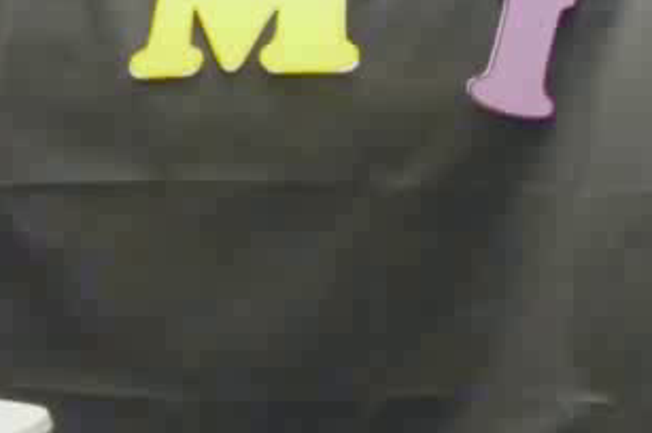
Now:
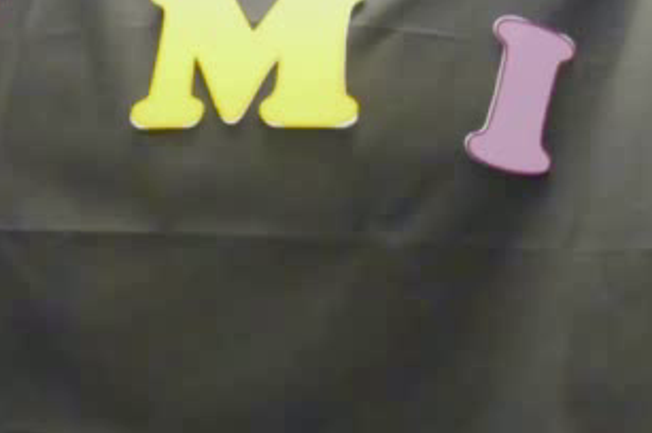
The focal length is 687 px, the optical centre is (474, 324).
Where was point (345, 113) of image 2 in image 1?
[345, 59]
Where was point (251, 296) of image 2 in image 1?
[252, 244]
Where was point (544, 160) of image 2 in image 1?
[547, 104]
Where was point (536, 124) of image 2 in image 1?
[538, 69]
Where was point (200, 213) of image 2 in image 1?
[200, 162]
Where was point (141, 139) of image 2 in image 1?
[139, 88]
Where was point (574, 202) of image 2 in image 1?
[578, 147]
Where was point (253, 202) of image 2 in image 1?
[253, 150]
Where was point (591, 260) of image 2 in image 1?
[595, 205]
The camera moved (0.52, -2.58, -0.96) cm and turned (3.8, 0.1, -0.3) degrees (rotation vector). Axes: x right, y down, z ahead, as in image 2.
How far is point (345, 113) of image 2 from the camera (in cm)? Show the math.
Match in image 1: (345, 59)
Lens distortion: too large to triangulate
Estimated depth ≈ 105.7 cm
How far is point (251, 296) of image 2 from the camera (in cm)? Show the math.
Match in image 1: (252, 244)
Lens distortion: too large to triangulate
Estimated depth ≈ 106.4 cm
